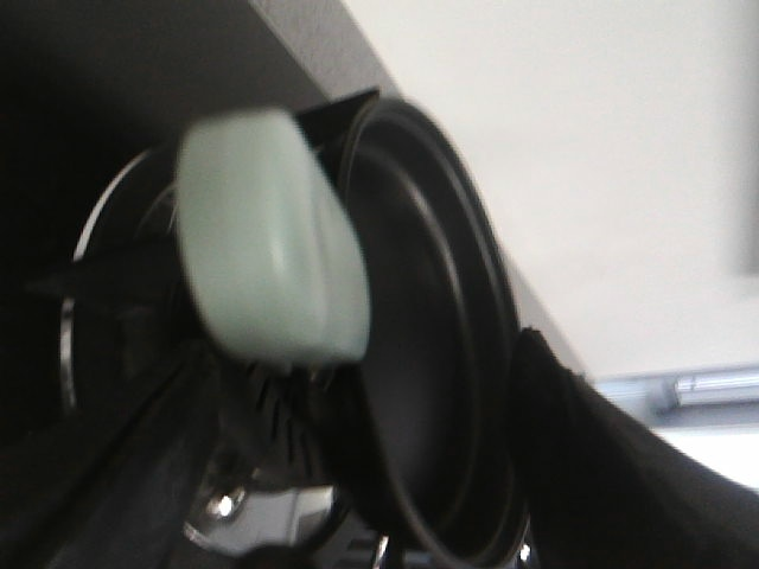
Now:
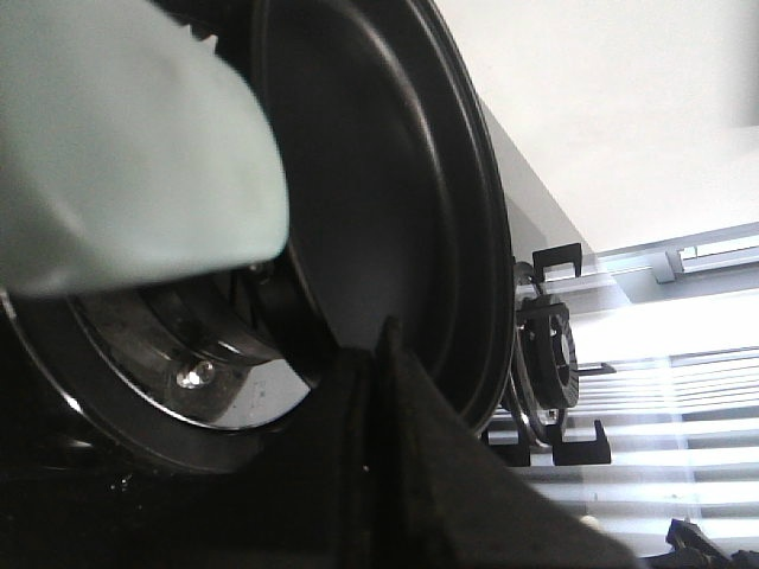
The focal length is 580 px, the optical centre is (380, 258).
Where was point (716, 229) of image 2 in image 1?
[715, 368]
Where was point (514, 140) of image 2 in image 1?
[521, 266]
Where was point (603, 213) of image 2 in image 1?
[603, 342]
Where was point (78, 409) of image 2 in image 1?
hidden
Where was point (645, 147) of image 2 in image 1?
[647, 285]
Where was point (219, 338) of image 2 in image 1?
[255, 467]
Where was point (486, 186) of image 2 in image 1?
[506, 332]
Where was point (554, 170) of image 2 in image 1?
[558, 296]
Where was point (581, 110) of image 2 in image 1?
[587, 246]
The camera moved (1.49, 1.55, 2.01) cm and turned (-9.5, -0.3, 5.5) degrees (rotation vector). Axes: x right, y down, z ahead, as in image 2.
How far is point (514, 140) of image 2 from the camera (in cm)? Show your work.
Match in image 1: (521, 266)
Lens distortion: small
Corrected for the turn = (521, 266) rotated by (9.5, 0.3, -5.5) degrees = (522, 155)
Disparity in y = 155 − 140 = 15 px
Pixels from centre = 155 − 258 = -103 px
Depth = (focal length × move down − pixels from centre × move ahead) / disparity = (580 × 1.55 − (-103) × 2.01) / 15 = (899 − (-207.03)) / 15 = 1106.03 / 15 = 73.7 cm
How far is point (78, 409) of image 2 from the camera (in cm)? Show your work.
Match in image 1: hidden, so can't triangulate
Estimated depth ≈ 16.2 cm
